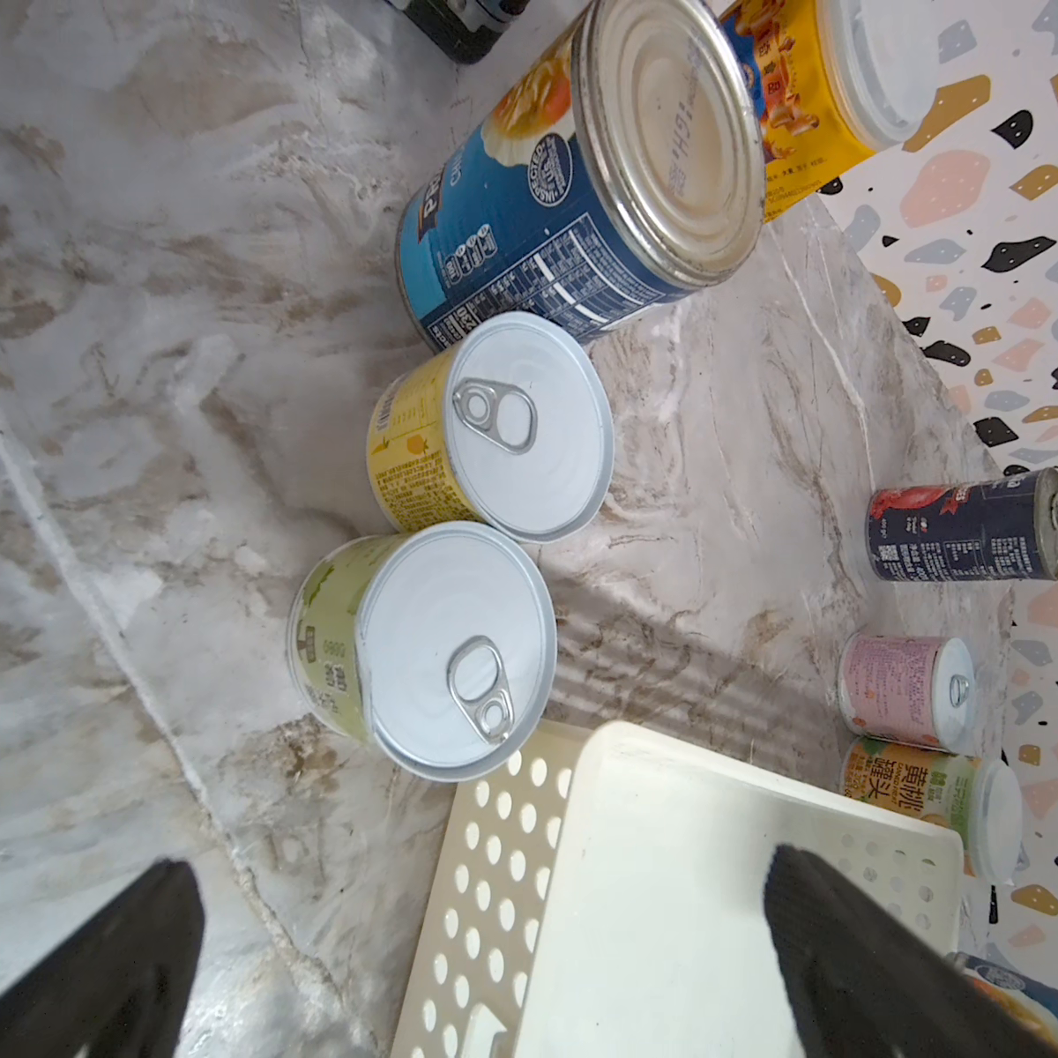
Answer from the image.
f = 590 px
Q: which of the yellow can @ (491, 428) and the pink can @ (903, 685) does the camera see from farther away
Options: the yellow can | the pink can
A: the pink can
Q: What's the span of the pink can @ (903, 685) along its longest direction?
Options: 199 mm | 99 mm | 49 mm
A: 99 mm
Q: What's the yellow can @ (491, 428)'s width?
Options: 191 mm | 90 mm
A: 90 mm
